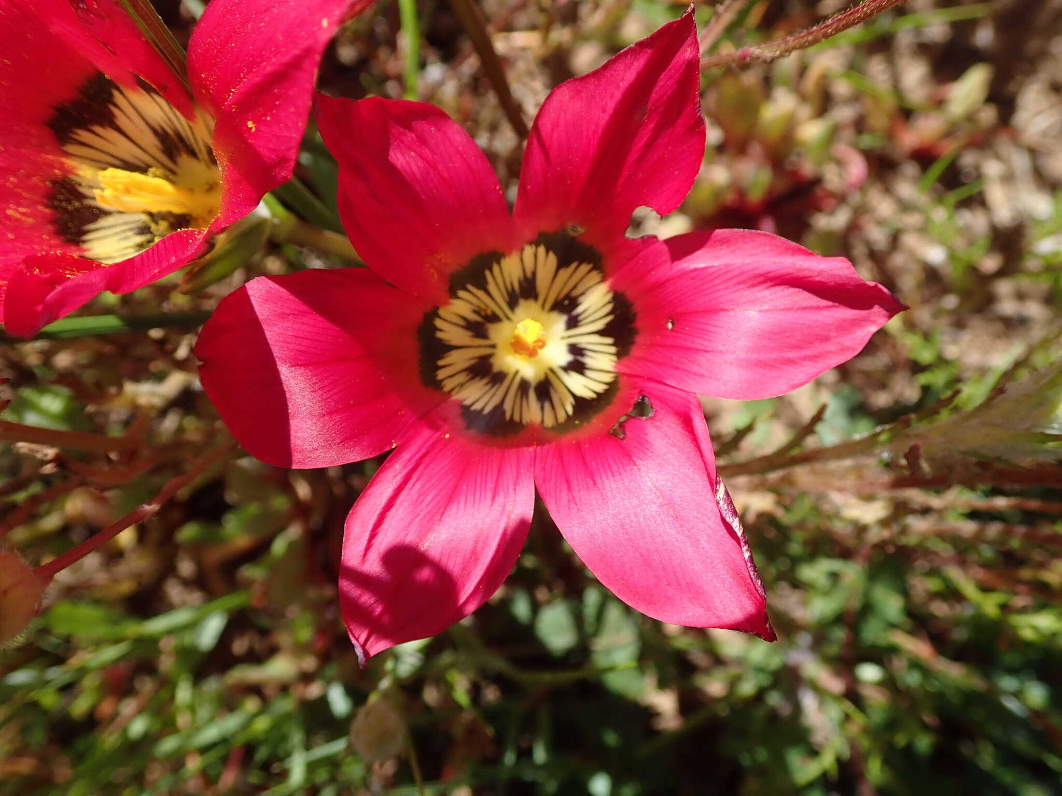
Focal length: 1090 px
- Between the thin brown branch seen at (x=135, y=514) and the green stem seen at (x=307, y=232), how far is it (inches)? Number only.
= 1.2
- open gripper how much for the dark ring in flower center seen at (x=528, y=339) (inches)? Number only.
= 0.8
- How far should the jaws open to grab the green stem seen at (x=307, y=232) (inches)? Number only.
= 0.1
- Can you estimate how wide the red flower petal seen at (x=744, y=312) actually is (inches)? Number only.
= 0.6
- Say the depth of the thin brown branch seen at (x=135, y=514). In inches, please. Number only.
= 3.7
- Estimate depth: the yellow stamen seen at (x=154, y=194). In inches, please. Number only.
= 4.0
